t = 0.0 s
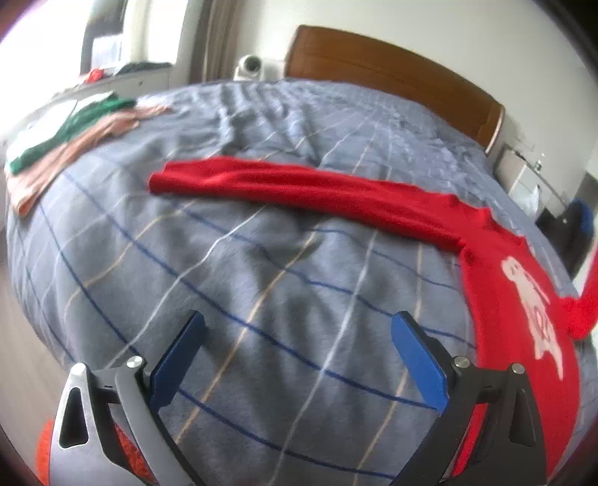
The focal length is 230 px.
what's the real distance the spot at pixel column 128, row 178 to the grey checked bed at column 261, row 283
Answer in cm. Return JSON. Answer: {"estimate_cm": 17.1}
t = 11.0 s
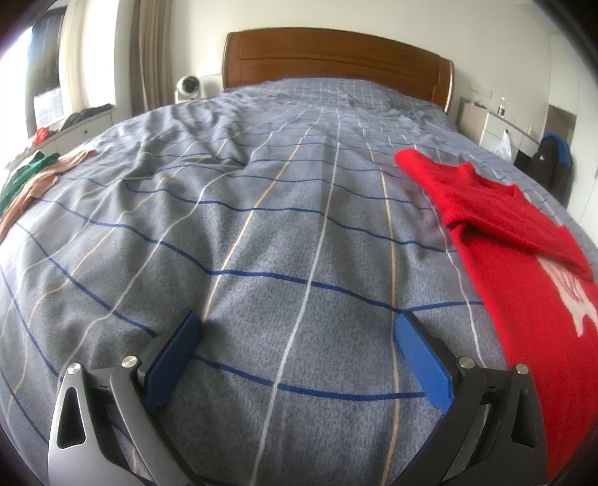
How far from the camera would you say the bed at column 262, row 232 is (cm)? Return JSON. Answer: {"estimate_cm": 12.7}
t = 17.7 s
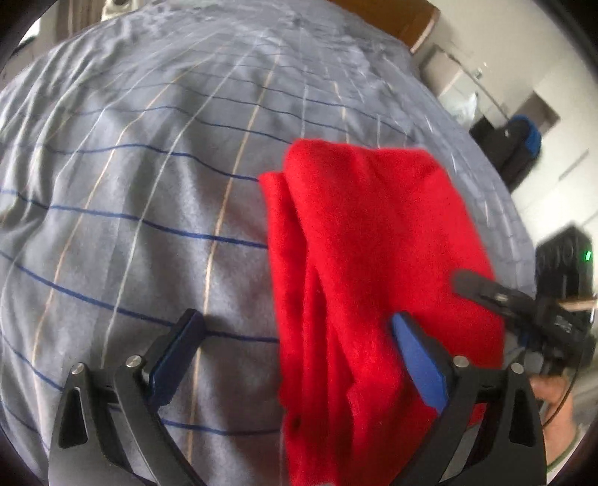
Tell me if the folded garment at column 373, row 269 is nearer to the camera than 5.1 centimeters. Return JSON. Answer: {"estimate": false}
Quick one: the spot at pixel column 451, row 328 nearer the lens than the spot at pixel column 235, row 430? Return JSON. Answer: {"estimate": false}
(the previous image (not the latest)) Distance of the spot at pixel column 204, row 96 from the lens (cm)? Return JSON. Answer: {"estimate_cm": 160.2}
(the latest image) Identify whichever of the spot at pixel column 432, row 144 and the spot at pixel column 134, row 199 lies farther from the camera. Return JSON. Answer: {"estimate": "spot at pixel column 432, row 144"}
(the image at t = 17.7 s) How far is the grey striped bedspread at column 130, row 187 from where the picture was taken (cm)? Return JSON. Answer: {"estimate_cm": 10.5}
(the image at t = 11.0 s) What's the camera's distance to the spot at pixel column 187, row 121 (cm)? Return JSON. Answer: {"estimate_cm": 41.2}
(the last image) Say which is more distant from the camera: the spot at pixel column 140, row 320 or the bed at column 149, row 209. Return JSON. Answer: {"estimate": "bed at column 149, row 209"}
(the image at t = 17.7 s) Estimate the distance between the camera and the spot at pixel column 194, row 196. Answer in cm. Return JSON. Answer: {"estimate_cm": 12.1}
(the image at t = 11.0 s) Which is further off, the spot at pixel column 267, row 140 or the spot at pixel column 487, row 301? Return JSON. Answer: {"estimate": "spot at pixel column 267, row 140"}
